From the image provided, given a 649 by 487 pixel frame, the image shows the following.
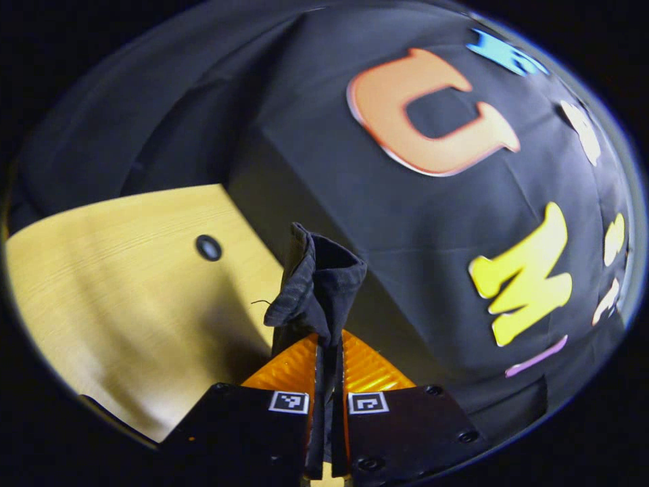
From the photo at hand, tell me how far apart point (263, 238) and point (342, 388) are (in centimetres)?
41.7

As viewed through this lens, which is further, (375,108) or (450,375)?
(450,375)

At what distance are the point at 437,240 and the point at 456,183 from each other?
0.125 m

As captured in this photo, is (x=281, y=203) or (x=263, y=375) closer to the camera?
(x=263, y=375)

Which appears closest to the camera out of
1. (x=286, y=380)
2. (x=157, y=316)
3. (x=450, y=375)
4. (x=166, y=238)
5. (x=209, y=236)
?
(x=286, y=380)

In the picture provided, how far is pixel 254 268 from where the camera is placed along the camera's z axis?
42.5 centimetres

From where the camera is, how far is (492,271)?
337 mm

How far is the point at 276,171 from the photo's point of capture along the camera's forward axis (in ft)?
1.235

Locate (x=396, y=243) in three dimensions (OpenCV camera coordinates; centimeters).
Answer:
(12.9, 0.0, 37.2)

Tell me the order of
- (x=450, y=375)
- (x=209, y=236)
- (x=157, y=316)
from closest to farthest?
(x=157, y=316) → (x=209, y=236) → (x=450, y=375)

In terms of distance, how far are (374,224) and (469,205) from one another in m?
0.187

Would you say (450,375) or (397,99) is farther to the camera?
(450,375)

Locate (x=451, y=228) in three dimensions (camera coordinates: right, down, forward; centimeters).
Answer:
(22.9, -3.2, 34.4)

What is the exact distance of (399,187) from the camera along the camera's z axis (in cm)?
34.6

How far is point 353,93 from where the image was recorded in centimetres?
30.0

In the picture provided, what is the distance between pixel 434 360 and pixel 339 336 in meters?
0.502

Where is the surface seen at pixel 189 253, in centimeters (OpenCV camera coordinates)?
(-22.9, 1.9, 31.6)

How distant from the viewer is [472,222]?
0.332 m

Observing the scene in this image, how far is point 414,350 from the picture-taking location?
0.439 metres

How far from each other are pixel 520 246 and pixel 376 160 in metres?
0.356

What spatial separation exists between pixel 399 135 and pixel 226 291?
42.4 cm

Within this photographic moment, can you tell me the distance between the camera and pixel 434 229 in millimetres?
352

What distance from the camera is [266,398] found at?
60 mm
